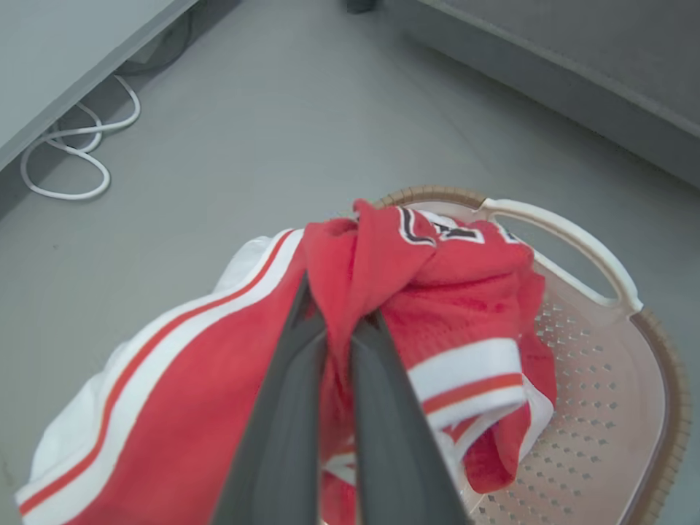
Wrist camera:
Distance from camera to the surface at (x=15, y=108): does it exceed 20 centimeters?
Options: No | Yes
Yes
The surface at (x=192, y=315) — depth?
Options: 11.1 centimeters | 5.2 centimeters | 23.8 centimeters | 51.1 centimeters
11.1 centimeters
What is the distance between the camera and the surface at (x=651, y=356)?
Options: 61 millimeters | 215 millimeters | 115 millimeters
215 millimeters
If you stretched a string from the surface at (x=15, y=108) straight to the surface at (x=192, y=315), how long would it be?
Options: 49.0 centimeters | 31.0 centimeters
49.0 centimeters
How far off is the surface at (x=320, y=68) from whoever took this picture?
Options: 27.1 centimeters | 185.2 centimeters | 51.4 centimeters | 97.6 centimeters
51.4 centimeters
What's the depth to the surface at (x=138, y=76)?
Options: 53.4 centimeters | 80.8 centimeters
53.4 centimeters
